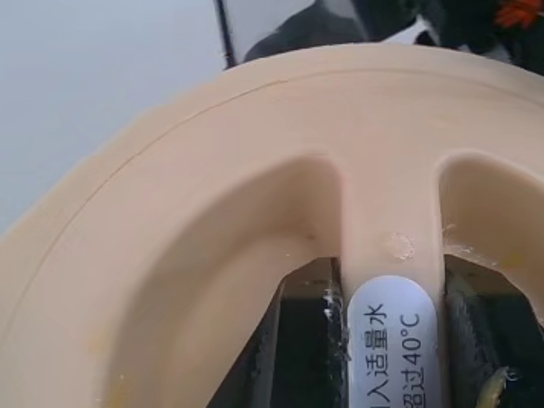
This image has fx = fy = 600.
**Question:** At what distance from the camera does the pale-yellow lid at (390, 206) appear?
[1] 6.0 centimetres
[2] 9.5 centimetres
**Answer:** [2]

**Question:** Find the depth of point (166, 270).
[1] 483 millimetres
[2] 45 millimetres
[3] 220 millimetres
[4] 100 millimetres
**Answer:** [4]

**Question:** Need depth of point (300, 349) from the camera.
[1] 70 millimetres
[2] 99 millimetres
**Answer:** [1]

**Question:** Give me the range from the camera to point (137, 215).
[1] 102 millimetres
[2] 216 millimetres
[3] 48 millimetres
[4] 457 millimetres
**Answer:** [1]

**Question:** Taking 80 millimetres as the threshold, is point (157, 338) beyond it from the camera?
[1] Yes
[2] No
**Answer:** [1]

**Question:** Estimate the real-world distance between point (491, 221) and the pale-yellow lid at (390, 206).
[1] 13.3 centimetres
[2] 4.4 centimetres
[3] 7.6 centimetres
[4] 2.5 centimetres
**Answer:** [4]

